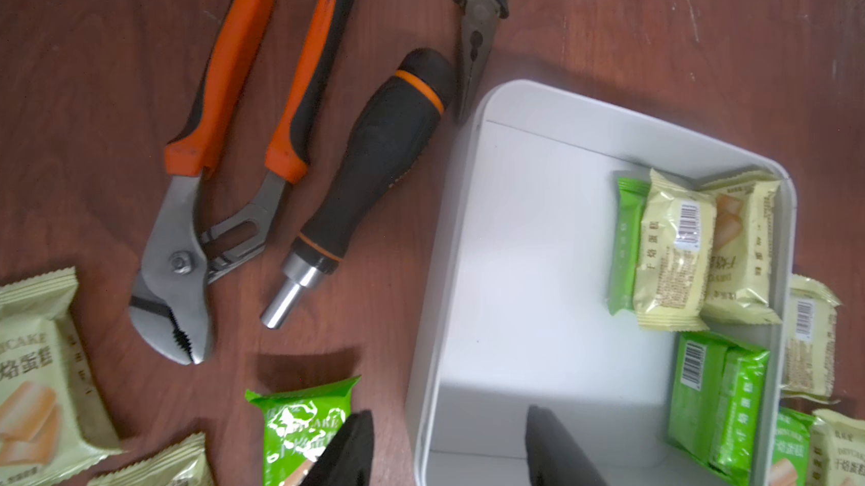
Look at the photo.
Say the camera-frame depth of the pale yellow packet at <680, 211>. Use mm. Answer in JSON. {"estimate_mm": 198}
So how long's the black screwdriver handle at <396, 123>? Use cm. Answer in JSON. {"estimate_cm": 11.8}
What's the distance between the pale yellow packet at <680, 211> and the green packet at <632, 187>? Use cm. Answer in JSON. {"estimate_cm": 3.1}
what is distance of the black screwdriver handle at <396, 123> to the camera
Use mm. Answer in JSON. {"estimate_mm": 169}
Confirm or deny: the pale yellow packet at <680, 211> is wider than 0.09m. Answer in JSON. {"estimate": false}
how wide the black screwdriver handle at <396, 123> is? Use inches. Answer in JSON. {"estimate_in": 1.2}
